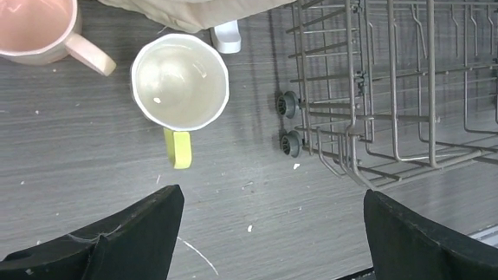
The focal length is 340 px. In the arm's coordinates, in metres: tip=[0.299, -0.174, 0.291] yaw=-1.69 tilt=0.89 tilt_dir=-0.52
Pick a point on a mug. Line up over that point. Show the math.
Mug: pixel (39, 9)
Going straight down, the gripper lands at: (188, 156)
Gap right in the picture ≈ -0.124 m
Gap up in the picture ≈ 0.139 m
Picture right, in the arm's axes = (cos(yaw), sin(yaw)) = (cos(-1.69), sin(-1.69)) = (-0.119, -0.993)
Picture up, in the arm's axes = (-sin(yaw), cos(yaw)) = (0.993, -0.119)
Move = gap right × picture right + gap up × picture up = -0.124 × (-0.119, -0.993) + 0.139 × (0.993, -0.119) = (0.153, 0.107) m
Target = tip + move = (0.299, -0.174) + (0.153, 0.107) = (0.452, -0.067) m
Length of the move = √(0.153² + 0.107²) = 0.187 m
Lined up before the move (within 0.02 m)? 0.187 ≥ 0.02, so no
